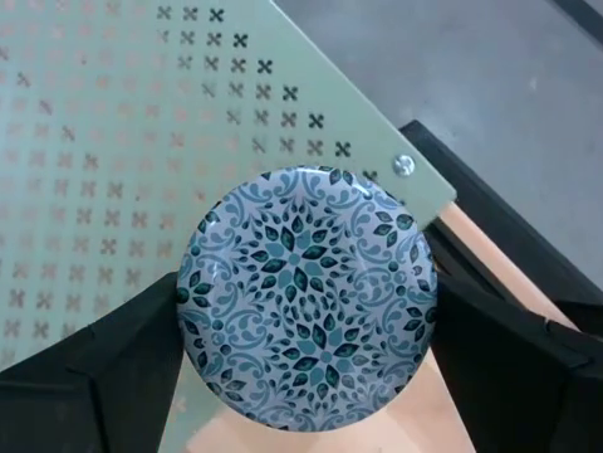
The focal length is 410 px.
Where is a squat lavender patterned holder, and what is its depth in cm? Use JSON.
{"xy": [308, 272], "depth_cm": 9.5}
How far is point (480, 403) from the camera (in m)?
0.082
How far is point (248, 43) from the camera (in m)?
0.179
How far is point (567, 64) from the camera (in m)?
1.172
